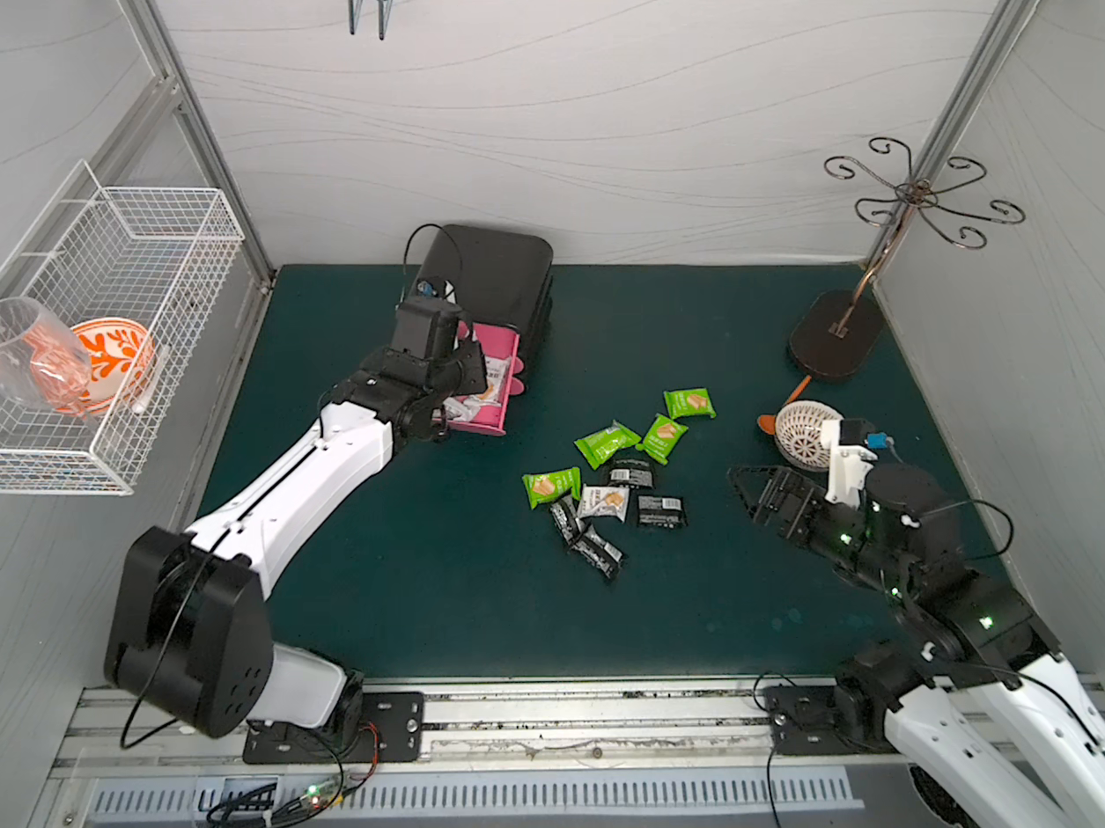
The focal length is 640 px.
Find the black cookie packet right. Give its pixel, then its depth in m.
(662, 511), 0.914 m
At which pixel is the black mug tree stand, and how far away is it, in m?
(838, 335), 1.123 m
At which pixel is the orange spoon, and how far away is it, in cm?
(766, 423), 100.5 cm
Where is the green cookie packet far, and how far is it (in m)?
(683, 403), 1.036 m
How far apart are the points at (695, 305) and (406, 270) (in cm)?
65.3
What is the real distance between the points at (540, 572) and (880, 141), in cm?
79.9
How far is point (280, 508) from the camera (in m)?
0.481
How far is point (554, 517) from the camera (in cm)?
88.7
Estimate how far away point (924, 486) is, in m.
0.551
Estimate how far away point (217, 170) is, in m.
1.067
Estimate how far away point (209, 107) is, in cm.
100.9
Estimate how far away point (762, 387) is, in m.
1.059
